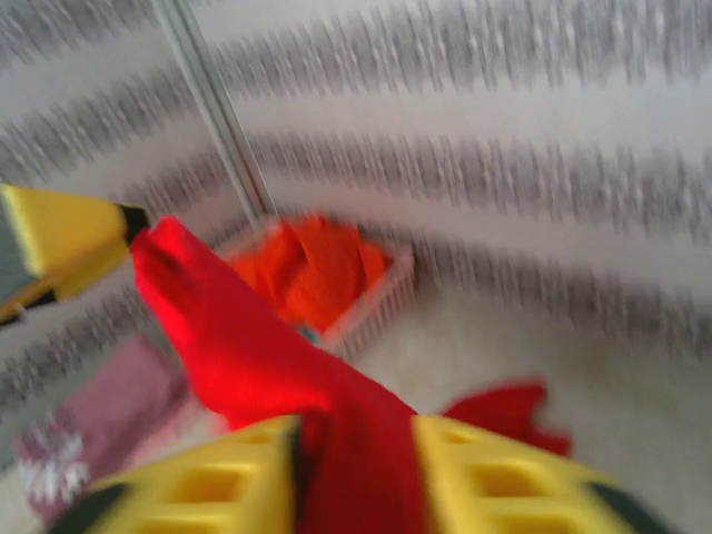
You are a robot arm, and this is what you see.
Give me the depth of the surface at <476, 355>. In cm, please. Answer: 53.9 cm
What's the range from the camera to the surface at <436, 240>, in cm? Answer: 57.9 cm
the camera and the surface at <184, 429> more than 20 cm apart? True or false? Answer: true
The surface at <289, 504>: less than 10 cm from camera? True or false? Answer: true
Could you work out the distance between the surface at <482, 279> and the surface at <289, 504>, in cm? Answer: 51.5 cm
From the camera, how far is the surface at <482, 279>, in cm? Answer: 56.3 cm
